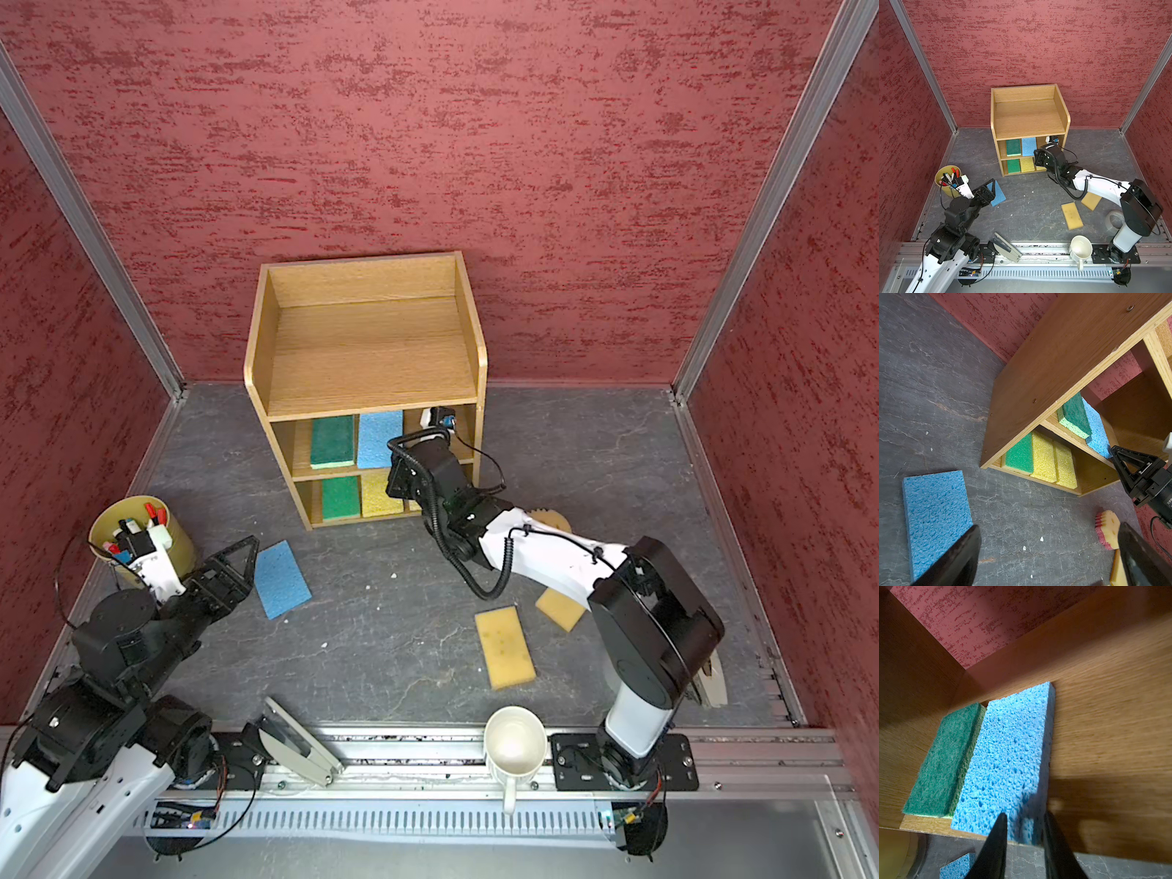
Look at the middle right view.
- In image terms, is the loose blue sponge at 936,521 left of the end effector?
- Yes.
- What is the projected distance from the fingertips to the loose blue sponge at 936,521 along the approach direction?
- The loose blue sponge at 936,521 is 9.5 centimeters ahead.
